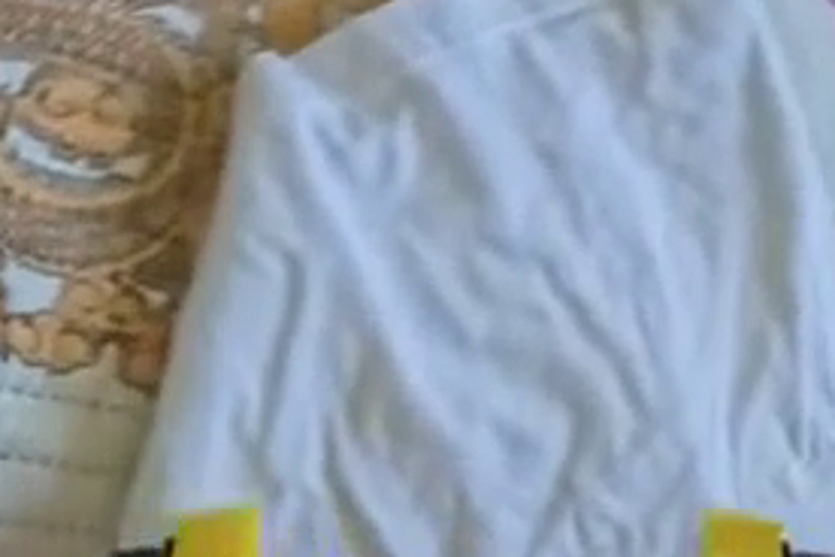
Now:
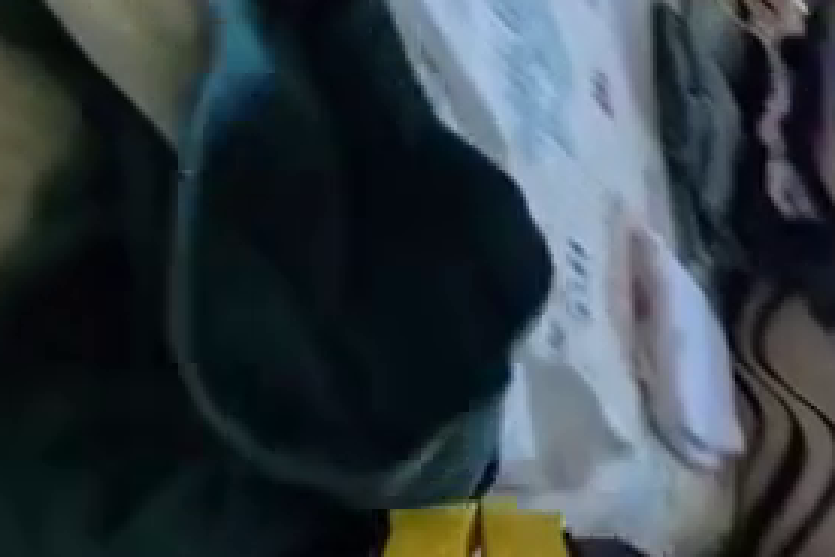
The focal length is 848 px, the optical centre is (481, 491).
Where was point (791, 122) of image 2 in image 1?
out of view
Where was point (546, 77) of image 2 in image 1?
out of view
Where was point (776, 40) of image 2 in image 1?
out of view
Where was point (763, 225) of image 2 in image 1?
out of view
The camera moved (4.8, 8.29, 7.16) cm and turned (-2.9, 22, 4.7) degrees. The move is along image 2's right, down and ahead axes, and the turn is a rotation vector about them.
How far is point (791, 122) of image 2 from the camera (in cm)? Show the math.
Match in image 1: out of view, so can't triangulate
Depth: about 114.7 cm
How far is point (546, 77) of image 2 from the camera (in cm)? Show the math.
Match in image 1: out of view, so can't triangulate
Depth: about 70.9 cm
